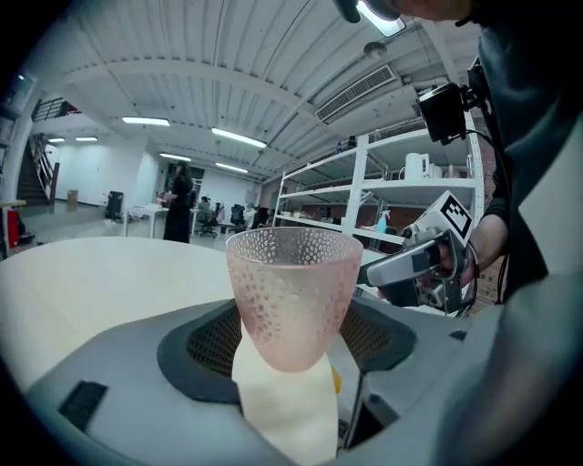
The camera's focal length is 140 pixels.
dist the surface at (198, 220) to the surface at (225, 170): 2.51 m.
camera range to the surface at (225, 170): 4.98 m.
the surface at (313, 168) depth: 2.11 m.
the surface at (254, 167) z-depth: 5.10 m.
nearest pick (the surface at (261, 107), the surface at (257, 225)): The surface at (261, 107).
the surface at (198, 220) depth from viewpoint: 3.68 m.
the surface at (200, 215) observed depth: 3.62 m.
